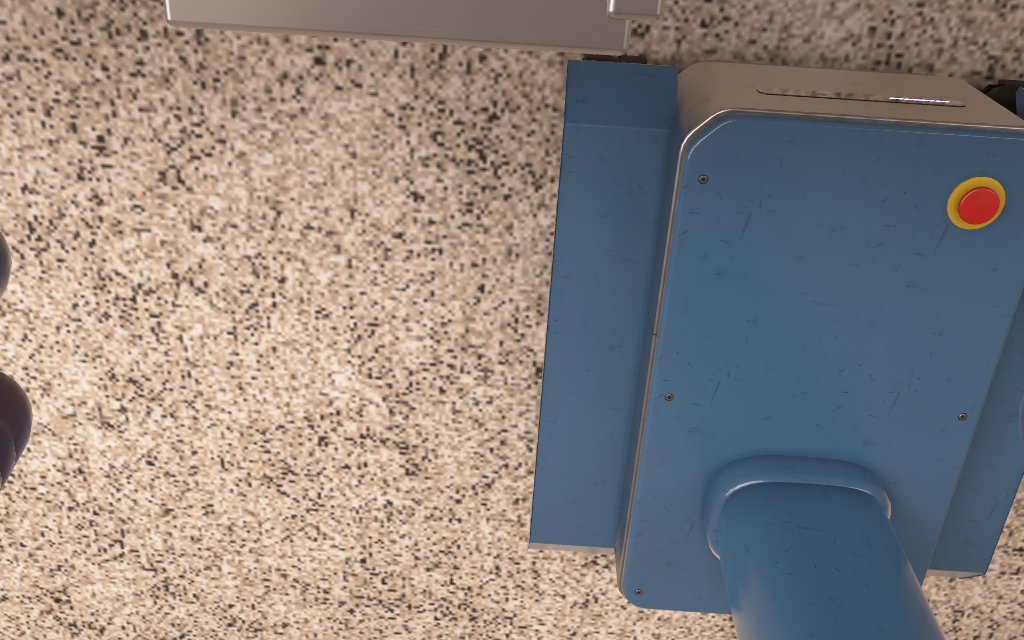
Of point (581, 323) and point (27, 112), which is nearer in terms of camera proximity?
point (581, 323)

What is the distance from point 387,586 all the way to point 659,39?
867 mm

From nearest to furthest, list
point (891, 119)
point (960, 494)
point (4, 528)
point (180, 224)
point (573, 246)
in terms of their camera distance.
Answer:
point (891, 119), point (573, 246), point (960, 494), point (180, 224), point (4, 528)

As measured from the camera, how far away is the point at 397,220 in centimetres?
113.9

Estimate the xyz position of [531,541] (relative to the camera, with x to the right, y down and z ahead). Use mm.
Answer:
(22, 253, 1102)

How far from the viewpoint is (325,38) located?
103.9 centimetres

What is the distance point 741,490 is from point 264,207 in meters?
0.63

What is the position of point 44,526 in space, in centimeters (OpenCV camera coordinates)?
(-67.3, 29.7, 139.2)

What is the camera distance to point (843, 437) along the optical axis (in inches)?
36.95

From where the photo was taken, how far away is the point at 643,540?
1007 millimetres

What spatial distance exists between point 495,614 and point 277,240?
0.66m

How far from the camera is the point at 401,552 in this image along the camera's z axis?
1391mm

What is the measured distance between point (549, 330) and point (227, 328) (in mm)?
467

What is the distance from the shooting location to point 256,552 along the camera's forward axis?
140.1cm

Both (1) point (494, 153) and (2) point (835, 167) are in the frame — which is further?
(1) point (494, 153)

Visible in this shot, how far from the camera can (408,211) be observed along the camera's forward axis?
1.13m

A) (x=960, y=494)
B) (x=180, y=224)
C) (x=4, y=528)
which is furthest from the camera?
(x=4, y=528)

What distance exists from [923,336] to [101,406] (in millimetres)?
1011

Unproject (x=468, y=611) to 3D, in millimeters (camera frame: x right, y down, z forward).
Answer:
(-65, 435, 1442)

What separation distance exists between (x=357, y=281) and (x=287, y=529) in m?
0.42

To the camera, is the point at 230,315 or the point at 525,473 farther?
the point at 525,473

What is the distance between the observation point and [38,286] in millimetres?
1200

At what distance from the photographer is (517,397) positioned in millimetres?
1254
